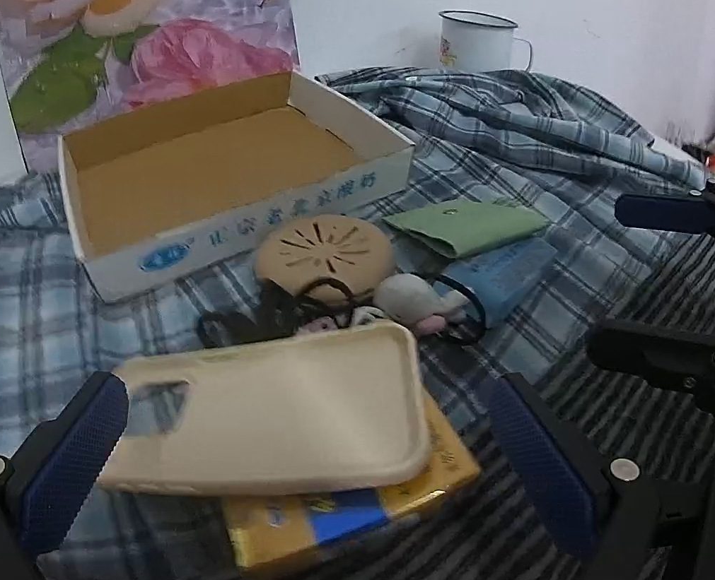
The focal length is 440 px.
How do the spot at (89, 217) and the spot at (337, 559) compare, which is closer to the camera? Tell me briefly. Going with the spot at (337, 559).
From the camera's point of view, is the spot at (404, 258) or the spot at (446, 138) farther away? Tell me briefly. It would be the spot at (446, 138).
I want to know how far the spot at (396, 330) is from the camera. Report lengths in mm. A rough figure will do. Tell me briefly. It's roughly 180 mm from the lens.
